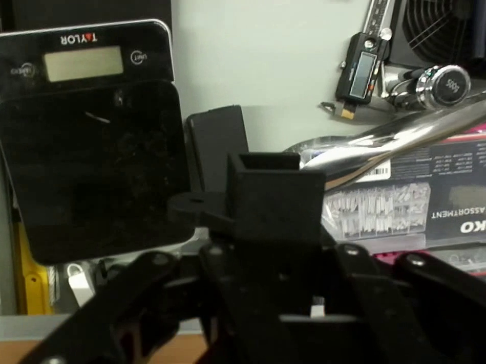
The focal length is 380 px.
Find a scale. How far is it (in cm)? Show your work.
Position in the image: (88, 121)
Edges: (75, 26), (106, 256)
Apparent size = √((106 − 75)² + (256 − 26)²) = 232 px
Physical size ≈ 19.7 cm
Depth = focal length × physical size / apparent size = 380 × 19.7 / 232 = 32.3 cm
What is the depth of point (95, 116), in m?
0.311
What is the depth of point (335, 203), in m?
0.344
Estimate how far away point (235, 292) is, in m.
0.096
